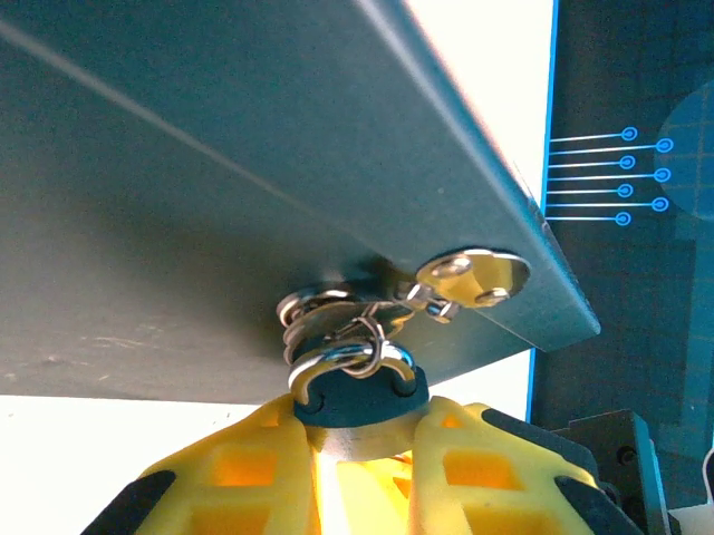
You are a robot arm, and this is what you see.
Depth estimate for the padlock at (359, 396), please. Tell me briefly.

The depth is 8.2cm.

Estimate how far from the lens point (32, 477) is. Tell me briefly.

Looks like 12.1cm.

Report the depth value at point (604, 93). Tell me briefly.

Its depth is about 57.8cm.

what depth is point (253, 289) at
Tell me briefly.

The camera is 8.1cm from point (253, 289).

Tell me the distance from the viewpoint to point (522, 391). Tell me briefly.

55.3cm, roughly.

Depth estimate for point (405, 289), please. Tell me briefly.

Depth: 7.8cm.

